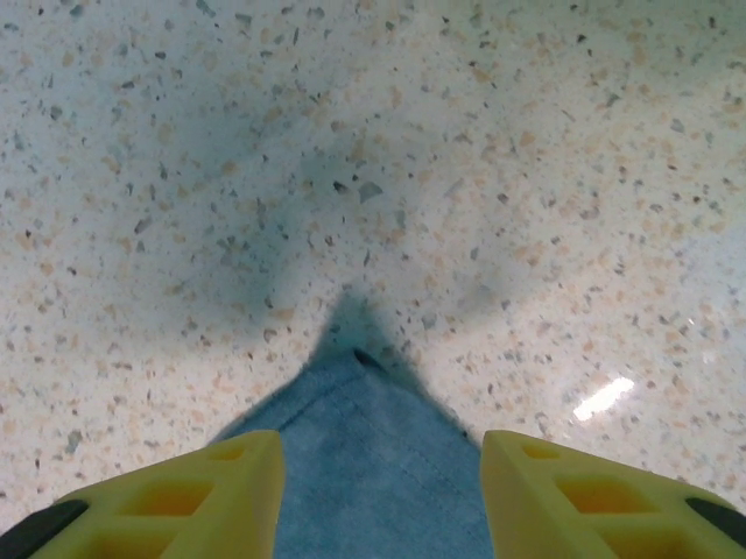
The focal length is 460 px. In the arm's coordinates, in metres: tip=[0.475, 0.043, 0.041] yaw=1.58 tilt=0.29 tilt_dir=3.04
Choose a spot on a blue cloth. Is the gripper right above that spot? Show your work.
Blue cloth: at (381, 483)
Going straight down, the gripper lands at: (377, 401)
Error right in the picture ≈ 0.001 m
Error up in the picture ≈ -0.025 m
Picture right, in the arm's axes = (cos(yaw), sin(yaw)) = (cos(1.58), sin(1.58)) = (-0.009, 1.000)
Picture up, in the arm's axes = (-sin(yaw), cos(yaw)) = (-1.000, -0.009)
Move = error right × picture right + error up × picture up = 0.001 × (-0.009, 1.000) + (-0.025) × (-1.000, -0.009) = (0.025, 0.001) m
New position = tip + move = (0.475, 0.043) + (0.025, 0.001) = (0.500, 0.044) m
Length of the move = √(0.025² + 0.001²) = 0.025 m
Lined up (within 0.02 m)? 0.025 ≥ 0.02, so no
